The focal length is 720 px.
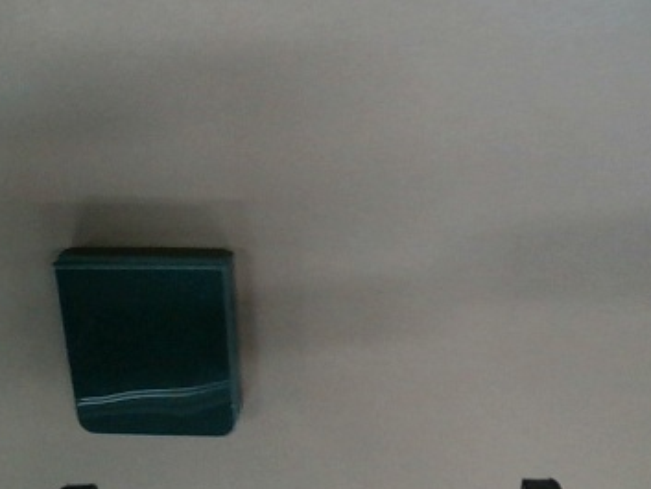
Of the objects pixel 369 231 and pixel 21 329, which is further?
pixel 21 329

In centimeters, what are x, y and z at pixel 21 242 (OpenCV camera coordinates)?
(-12.8, -0.1, 30.5)

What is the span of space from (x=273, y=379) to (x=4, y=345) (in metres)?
0.120

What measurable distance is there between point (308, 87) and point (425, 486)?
190 millimetres

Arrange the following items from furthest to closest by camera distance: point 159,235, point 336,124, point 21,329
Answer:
point 21,329 > point 159,235 > point 336,124

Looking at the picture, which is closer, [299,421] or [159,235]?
[159,235]

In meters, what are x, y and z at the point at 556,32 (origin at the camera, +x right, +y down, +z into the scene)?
(0.085, -0.079, 0.259)

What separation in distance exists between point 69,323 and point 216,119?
0.103 metres

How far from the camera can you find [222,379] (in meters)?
0.301

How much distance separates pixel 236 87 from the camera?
0.907 feet

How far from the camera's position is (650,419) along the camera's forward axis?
12.21 inches

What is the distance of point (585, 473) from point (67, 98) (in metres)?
0.276

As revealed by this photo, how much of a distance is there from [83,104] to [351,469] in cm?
19.8

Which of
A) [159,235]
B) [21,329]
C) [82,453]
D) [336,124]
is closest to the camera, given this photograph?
[336,124]

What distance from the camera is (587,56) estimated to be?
10.27 inches

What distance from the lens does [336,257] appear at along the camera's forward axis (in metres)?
0.297

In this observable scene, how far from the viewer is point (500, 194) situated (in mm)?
281

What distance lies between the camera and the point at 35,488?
1.145 ft

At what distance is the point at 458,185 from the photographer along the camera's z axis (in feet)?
0.924

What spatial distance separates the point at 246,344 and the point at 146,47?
0.425ft

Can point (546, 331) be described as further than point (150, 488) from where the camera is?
No

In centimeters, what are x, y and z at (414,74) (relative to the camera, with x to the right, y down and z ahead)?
(3.4, -6.4, 26.9)

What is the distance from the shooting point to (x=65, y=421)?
33.4 centimetres
